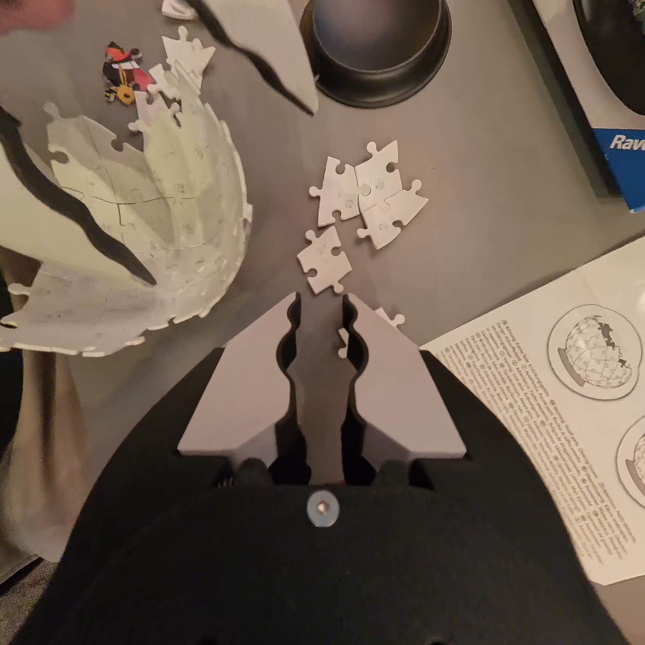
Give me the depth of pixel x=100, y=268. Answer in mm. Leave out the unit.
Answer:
109
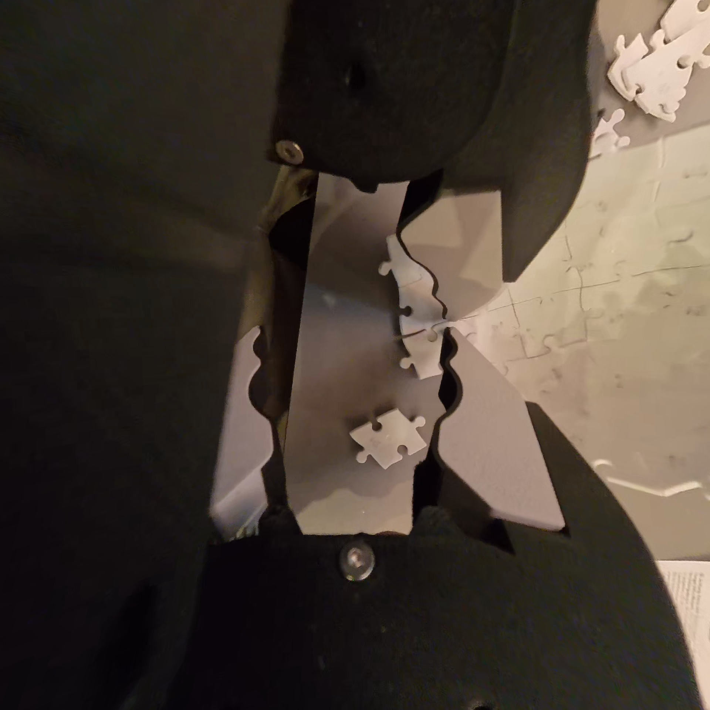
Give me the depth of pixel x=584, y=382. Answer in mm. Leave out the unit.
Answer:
163
